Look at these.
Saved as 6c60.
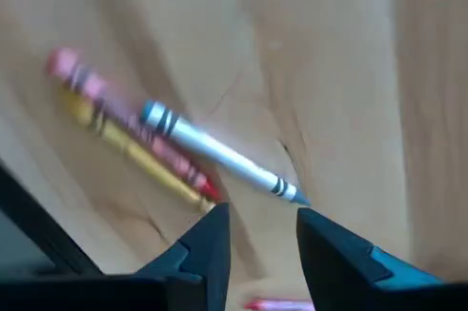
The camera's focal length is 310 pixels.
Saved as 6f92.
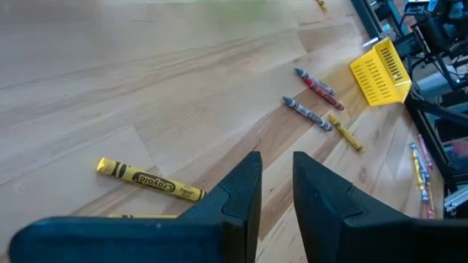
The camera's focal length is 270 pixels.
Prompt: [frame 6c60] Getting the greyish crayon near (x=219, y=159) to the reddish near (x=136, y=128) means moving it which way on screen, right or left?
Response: Left

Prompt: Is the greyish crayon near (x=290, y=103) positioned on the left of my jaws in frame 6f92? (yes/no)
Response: No

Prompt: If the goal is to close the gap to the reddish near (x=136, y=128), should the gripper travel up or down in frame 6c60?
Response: Up

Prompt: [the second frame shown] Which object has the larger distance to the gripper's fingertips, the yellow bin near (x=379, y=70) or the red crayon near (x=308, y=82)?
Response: The yellow bin

